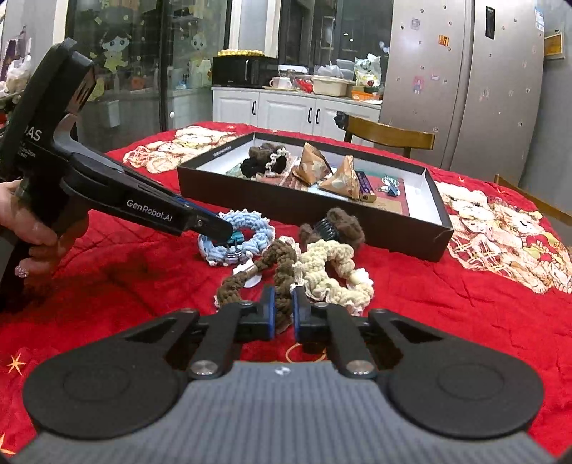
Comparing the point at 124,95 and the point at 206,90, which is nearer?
the point at 124,95

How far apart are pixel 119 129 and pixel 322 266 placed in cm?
183.4

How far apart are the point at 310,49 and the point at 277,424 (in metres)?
2.52

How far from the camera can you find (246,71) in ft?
5.80

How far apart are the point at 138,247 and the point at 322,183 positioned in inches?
9.50

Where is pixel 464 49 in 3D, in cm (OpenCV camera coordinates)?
(91.9, -90.4, 88.3)

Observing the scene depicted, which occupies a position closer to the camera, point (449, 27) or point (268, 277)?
point (268, 277)

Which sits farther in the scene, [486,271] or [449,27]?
[449,27]

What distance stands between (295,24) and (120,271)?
253.5 cm

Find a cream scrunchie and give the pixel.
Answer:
(329, 271)

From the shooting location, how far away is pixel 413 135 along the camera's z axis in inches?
38.42

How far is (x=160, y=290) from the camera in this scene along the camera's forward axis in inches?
7.42

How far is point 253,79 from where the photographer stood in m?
1.79

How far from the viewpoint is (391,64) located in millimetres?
1104

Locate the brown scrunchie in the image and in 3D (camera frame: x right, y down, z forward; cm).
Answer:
(279, 261), at (-0.3, 2.2, 17.1)

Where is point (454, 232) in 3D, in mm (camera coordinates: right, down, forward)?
(223, 7, 295)

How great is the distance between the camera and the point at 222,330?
7.5 centimetres

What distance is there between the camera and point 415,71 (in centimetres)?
106.8

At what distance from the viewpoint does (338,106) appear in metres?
1.65
